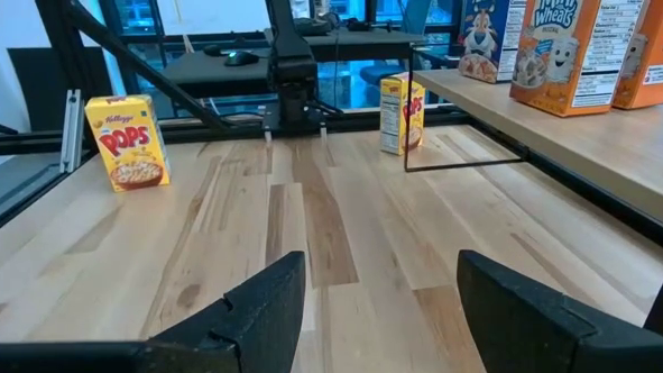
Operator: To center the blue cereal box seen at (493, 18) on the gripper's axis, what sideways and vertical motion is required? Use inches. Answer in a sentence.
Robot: Go 5.4 inches right and 4.1 inches up.
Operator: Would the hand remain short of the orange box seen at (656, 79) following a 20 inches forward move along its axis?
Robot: No
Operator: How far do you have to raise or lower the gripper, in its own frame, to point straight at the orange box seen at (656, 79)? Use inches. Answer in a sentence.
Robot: It's 1.9 inches up.
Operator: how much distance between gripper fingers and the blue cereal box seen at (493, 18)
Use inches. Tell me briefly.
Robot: roughly 14.7 inches
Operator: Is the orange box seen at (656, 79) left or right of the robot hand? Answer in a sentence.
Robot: Pretty sure it's right.
